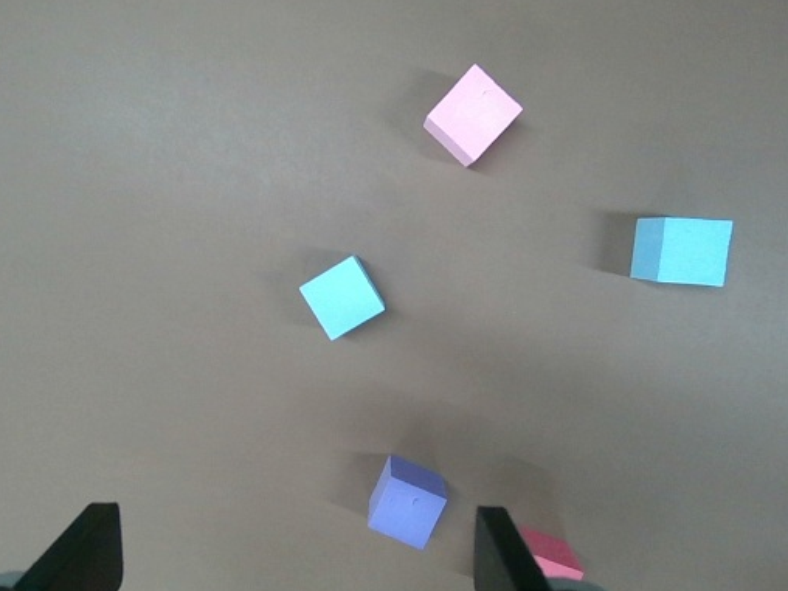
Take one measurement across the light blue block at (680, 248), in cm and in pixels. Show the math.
True span ≈ 5.7 cm
Edge pixels: (678, 282), (683, 218)
Span in pixels = √((683 - 678)² + (282 - 218)²) = 64 px
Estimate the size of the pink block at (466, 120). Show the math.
True span ≈ 6.8 cm
Edge pixels: (444, 144), (498, 87)
Span in pixels = √((498 - 444)² + (144 - 87)²) = 79 px
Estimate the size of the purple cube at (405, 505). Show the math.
True span ≈ 7.8 cm
Edge pixels: (392, 536), (423, 467)
Span in pixels = √((423 - 392)² + (536 - 467)²) = 76 px
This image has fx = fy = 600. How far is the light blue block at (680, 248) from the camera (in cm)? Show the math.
Distance from the camera = focal length · true span / span in pixels = 600 · 5.7 / 64 = 53.4 cm
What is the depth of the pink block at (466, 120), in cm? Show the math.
Distance from the camera = focal length · true span / span in pixels = 600 · 6.8 / 79 = 51.6 cm
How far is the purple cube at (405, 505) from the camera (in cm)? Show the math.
Distance from the camera = focal length · true span / span in pixels = 600 · 7.8 / 76 = 61.6 cm
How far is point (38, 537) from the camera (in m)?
0.697
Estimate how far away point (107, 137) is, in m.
0.631
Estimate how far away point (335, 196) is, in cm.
62.1
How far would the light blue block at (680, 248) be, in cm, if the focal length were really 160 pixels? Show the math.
Distance from the camera = focal length · true span / span in pixels = 160 · 5.7 / 64 = 14.2 cm
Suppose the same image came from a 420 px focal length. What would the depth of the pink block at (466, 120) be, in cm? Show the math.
Distance from the camera = focal length · true span / span in pixels = 420 · 6.8 / 79 = 36.2 cm
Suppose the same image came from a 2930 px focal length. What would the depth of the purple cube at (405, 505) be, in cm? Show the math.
Distance from the camera = focal length · true span / span in pixels = 2930 · 7.8 / 76 = 300.7 cm
